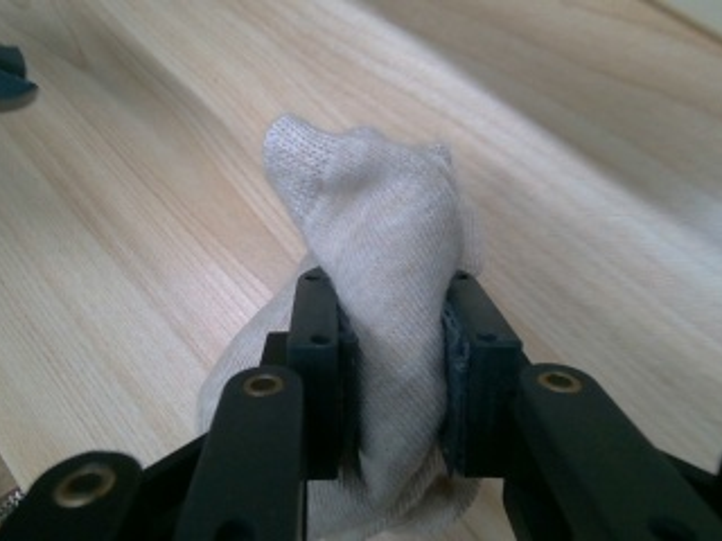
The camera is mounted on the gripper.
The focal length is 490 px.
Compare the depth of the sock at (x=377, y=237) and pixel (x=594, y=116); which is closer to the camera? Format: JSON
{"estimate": "sock at (x=377, y=237)"}

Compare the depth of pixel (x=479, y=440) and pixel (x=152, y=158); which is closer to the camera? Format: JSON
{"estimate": "pixel (x=479, y=440)"}

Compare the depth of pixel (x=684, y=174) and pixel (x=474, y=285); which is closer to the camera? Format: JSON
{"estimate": "pixel (x=474, y=285)"}

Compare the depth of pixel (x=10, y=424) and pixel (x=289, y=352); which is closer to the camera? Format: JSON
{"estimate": "pixel (x=289, y=352)"}

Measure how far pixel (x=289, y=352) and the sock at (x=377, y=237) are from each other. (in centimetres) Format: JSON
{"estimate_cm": 2.8}

